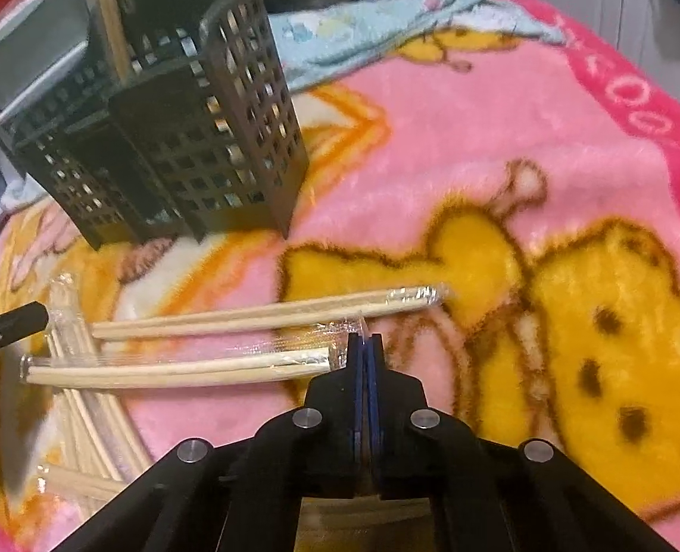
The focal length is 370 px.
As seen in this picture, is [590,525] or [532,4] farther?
[532,4]

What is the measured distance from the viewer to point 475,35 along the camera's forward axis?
300 millimetres

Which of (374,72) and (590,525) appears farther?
(374,72)

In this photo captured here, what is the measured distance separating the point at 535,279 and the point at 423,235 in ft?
0.187

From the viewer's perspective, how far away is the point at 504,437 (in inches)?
4.45

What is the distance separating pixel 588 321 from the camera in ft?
0.416

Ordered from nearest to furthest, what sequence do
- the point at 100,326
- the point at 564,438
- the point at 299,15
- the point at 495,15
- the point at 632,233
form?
the point at 564,438
the point at 632,233
the point at 100,326
the point at 495,15
the point at 299,15

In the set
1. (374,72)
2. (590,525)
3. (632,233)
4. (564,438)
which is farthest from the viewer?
(374,72)

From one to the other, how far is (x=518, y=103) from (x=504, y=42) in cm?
12.8

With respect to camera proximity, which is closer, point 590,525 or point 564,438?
point 590,525

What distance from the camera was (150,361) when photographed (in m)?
0.168

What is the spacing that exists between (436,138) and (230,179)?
128 millimetres

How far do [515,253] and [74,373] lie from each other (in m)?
0.237

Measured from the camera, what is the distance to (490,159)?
0.181 metres

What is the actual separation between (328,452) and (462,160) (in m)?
0.174

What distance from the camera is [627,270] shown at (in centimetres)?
13.3

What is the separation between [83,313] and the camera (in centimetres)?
20.0

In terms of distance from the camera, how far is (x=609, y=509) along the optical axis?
4.4 centimetres

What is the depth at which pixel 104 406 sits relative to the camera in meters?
0.151

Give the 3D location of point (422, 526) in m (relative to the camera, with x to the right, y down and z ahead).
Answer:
(0.026, 0.087, 0.102)

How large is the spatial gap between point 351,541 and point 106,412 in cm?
13.2

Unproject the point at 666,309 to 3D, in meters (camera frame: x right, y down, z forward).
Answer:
(0.146, 0.018, 0.116)

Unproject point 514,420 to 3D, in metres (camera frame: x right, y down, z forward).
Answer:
(0.063, 0.054, 0.115)
